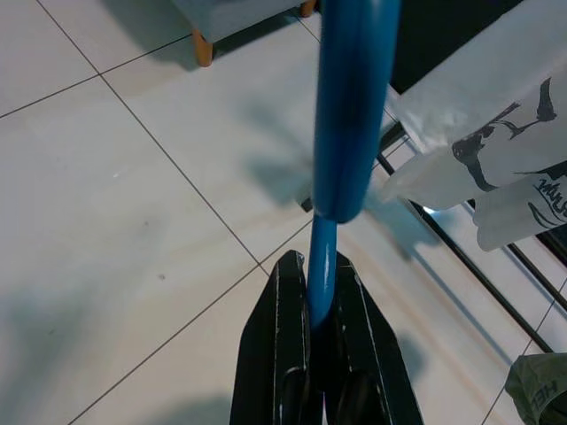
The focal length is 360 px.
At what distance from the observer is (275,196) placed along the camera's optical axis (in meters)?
0.823

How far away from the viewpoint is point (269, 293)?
81 mm

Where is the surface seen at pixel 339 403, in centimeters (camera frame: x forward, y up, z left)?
(6.8, -3.6, -1.1)

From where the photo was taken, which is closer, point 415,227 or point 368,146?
point 368,146

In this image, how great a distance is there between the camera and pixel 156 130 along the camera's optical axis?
80.3cm

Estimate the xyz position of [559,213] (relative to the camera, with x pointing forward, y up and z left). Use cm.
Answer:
(52.5, -0.3, -40.7)

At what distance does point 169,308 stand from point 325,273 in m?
0.671

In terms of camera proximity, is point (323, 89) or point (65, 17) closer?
point (323, 89)

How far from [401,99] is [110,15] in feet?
2.534

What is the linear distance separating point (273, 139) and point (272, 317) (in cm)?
81.9

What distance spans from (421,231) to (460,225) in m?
0.121

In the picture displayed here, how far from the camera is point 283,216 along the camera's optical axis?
810mm

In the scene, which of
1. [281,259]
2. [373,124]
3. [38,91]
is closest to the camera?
[373,124]

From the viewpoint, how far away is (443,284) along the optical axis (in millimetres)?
853

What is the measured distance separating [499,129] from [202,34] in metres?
0.597

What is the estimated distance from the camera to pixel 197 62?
88.6 cm

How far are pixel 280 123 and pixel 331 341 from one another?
2.789 feet

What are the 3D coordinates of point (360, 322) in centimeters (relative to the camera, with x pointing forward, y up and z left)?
(7.3, -2.3, -1.6)

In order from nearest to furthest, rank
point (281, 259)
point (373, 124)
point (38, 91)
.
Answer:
point (373, 124)
point (281, 259)
point (38, 91)

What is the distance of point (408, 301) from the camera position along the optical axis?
815 millimetres

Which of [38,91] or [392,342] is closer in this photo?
[392,342]

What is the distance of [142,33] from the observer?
872 millimetres

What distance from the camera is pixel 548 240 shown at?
39.15 inches
